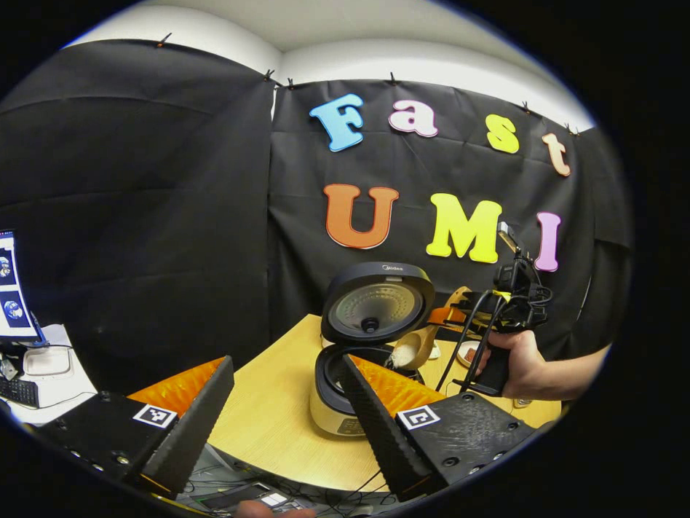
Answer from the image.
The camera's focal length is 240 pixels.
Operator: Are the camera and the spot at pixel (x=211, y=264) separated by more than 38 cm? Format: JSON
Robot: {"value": true}
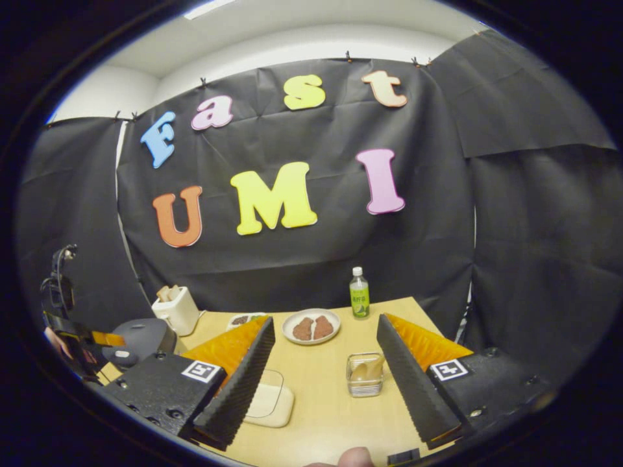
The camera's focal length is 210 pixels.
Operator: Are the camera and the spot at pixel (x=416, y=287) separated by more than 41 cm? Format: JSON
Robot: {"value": true}
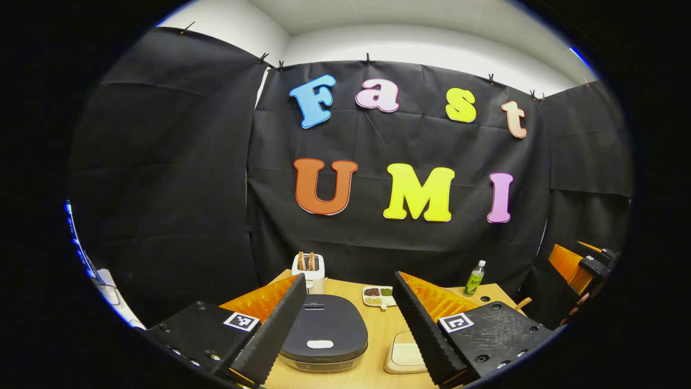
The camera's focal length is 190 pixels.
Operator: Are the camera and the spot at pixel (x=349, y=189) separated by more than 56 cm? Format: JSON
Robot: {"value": true}
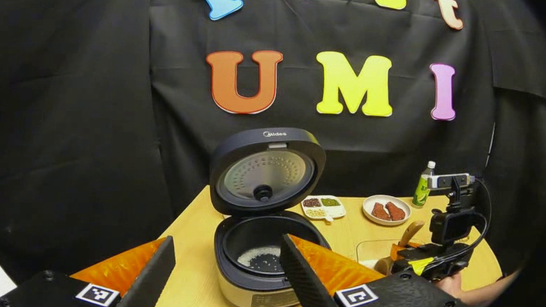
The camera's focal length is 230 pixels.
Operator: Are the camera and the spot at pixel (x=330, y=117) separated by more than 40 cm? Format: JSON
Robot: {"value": true}
